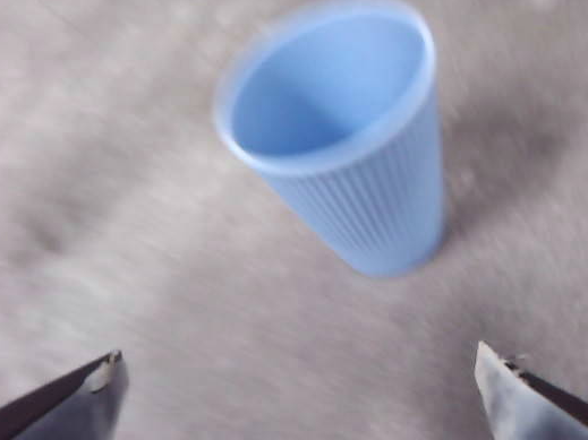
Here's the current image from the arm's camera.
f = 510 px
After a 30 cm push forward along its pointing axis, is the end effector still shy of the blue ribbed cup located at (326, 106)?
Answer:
Nope
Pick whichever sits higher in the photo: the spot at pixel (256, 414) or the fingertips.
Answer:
The fingertips
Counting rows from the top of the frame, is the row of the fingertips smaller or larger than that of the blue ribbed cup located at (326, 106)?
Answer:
Larger
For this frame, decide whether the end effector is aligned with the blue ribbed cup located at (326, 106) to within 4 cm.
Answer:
Nope
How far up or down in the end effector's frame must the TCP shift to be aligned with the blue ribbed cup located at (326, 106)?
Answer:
Up 5.6 cm
